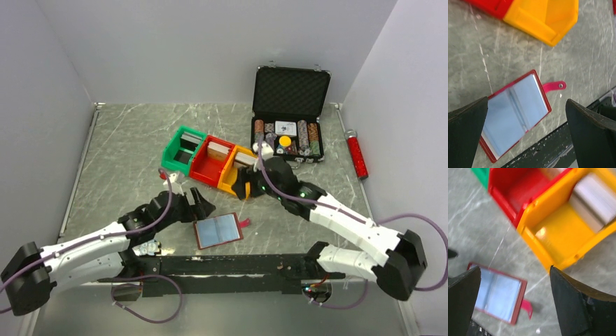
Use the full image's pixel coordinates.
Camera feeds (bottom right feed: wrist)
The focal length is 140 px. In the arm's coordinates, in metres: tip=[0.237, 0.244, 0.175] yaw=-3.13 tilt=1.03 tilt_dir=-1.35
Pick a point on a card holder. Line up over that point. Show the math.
Card holder: pixel (498, 297)
Where the gripper would land: (543, 269)
Offset right in the picture ≈ -0.104 m
Offset up in the picture ≈ -0.065 m
Picture right, in the arm's axes = (cos(yaw), sin(yaw)) = (cos(-3.13), sin(-3.13)) = (-1.000, -0.012)
Picture up, in the arm's axes = (-sin(yaw), cos(yaw)) = (0.012, -1.000)
Move = offset right × picture right + offset up × picture up = -0.104 × (-1.000, -0.012) + (-0.065) × (0.012, -1.000) = (0.103, 0.066) m
New position = tip + move = (0.237, 0.244) + (0.103, 0.066) = (0.340, 0.310) m
Length of the move = √(0.103² + 0.066²) = 0.122 m
Lined up before moving (within 0.02 m)? 0.122 ≥ 0.02, so no
